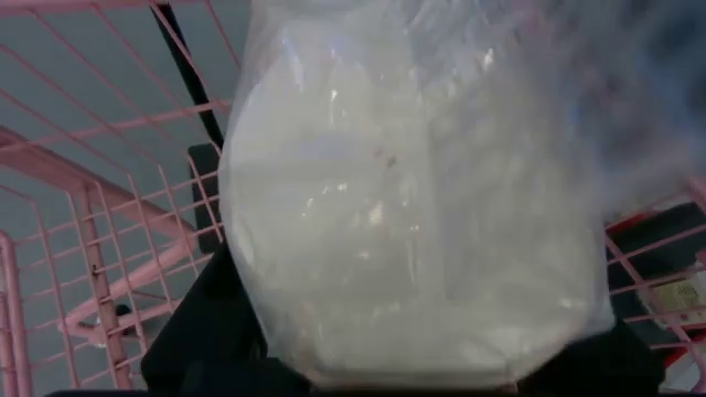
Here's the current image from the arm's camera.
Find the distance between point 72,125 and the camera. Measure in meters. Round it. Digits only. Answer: 0.98
